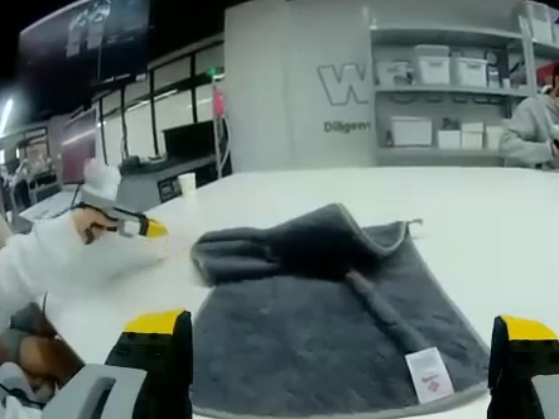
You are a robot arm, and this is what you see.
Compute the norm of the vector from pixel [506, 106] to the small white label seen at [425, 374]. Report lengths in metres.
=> 3.1 m
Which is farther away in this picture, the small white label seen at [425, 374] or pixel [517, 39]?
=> pixel [517, 39]
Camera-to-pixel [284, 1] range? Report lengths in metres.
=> 2.4 m
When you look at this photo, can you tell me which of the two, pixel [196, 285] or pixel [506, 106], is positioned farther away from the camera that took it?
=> pixel [506, 106]
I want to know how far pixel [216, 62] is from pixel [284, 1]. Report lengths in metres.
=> 1.4 m
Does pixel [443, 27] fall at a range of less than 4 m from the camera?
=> yes
